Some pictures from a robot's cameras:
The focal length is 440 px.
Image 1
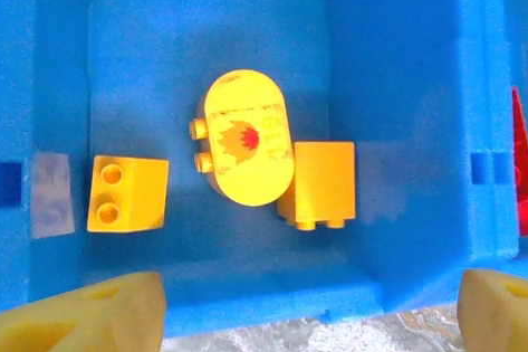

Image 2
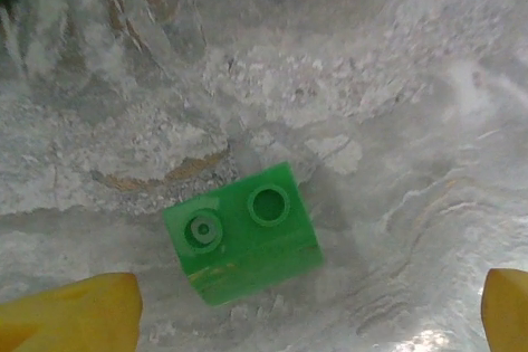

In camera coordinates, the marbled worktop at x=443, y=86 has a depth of 138 millimetres.
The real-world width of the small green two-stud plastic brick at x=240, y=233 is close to 31 millimetres.
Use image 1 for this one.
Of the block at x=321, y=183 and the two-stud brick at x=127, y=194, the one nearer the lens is the two-stud brick.
